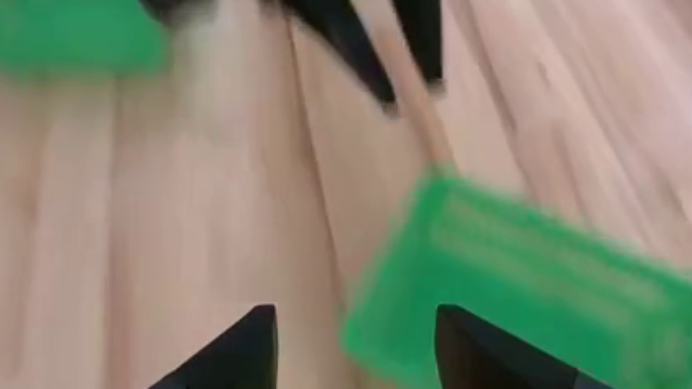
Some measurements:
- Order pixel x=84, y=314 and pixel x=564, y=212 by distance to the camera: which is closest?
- Pixel x=84, y=314
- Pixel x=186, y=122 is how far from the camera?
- 373 mm
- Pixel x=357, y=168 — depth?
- 361 mm
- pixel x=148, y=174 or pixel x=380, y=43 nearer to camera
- Pixel x=148, y=174
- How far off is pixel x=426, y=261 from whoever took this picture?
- 325 mm
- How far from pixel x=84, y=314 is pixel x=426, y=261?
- 202 mm
